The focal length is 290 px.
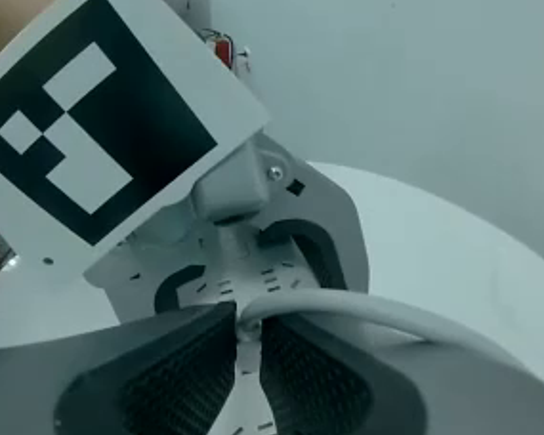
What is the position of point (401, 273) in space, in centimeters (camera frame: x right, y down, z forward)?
(10.4, 4.8, 22.7)

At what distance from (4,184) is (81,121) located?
3.5 cm

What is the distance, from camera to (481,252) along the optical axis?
0.775ft

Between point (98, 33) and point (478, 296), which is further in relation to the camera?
point (478, 296)

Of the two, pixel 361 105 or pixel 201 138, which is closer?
pixel 201 138

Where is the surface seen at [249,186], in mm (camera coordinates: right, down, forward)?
(-8, -11, 104)

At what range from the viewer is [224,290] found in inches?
7.11

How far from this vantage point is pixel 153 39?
0.068 m

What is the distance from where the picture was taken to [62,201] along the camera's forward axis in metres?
0.083

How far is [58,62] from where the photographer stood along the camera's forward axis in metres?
0.060

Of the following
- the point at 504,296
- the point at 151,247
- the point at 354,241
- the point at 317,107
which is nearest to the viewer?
the point at 151,247

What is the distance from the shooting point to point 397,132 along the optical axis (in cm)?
46.2

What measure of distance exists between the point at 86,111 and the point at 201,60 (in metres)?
0.039

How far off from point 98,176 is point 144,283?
0.069 meters

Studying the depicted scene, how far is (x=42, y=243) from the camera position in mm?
87

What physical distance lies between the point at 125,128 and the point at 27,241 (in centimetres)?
5.6

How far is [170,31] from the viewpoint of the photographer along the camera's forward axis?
6.9 cm
